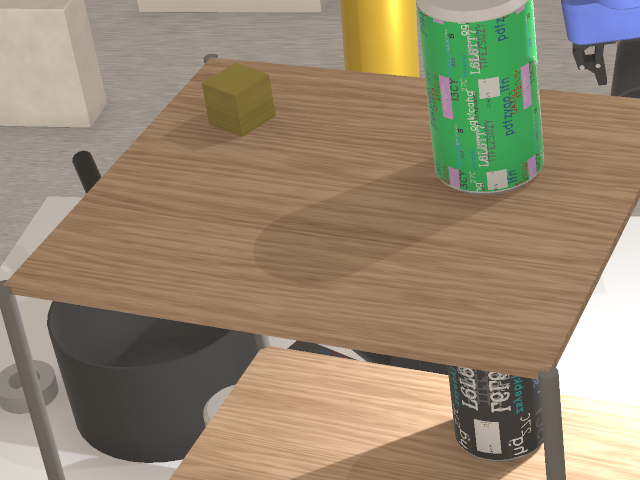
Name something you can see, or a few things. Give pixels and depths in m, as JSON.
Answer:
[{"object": "block", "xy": [238, 99], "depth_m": 1.158}]

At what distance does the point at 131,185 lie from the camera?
114.0 cm

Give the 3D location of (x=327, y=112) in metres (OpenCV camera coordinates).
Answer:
(0.005, -0.083, 1.184)

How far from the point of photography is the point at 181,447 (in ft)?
5.583

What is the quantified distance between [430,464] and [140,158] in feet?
0.990

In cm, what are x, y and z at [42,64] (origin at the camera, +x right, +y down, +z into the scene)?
(-59.9, -37.9, 393.2)

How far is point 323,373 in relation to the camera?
1.369 meters

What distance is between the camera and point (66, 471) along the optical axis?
171.7cm

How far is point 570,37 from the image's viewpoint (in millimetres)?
1682

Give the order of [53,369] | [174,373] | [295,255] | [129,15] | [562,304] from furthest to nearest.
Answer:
[129,15] → [53,369] → [174,373] → [295,255] → [562,304]

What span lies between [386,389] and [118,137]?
105.33 inches

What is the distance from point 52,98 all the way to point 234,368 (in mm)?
2380

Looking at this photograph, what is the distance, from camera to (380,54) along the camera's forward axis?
1489 millimetres

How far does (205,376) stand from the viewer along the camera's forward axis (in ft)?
5.476

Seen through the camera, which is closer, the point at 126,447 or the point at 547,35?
the point at 126,447

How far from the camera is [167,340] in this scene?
1863 mm

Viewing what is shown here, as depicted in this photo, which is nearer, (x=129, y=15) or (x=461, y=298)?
(x=461, y=298)

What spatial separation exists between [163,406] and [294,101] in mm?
545
